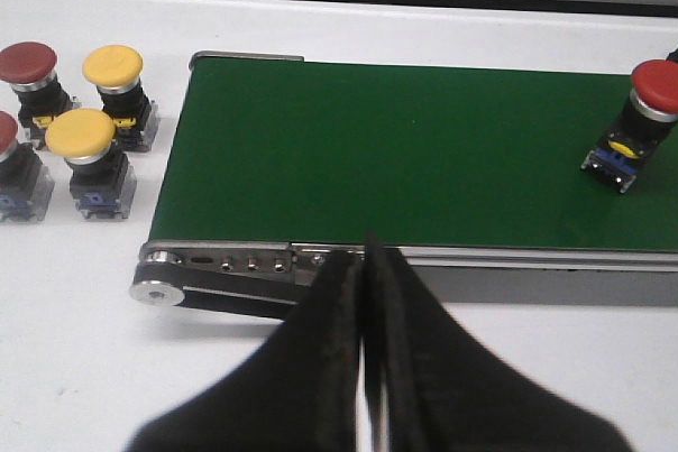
(1) The red button at [665, 84]: how far in front of the fingers, along the direction the hand points?
a. 0.069 meters
b. 0.040 meters
c. 0.119 meters
d. 0.206 meters
Solution: d
(2) Alignment to the red button at [665, 84], two components please: lateral and vertical.
a. right 0.173 meters, then up 0.002 meters
b. left 0.173 meters, then up 0.002 meters
Solution: a
(3) How much does the wrist need to advance for the fingertips to be even with the red cap at [8, 126]?
a. 0.230 meters
b. 0.163 meters
Solution: a
(4) How much more must the gripper move forward for its fingers to be level with the yellow button at [113, 65]?
a. 0.970 meters
b. 0.278 meters
c. 0.520 meters
d. 1.810 meters
Solution: b
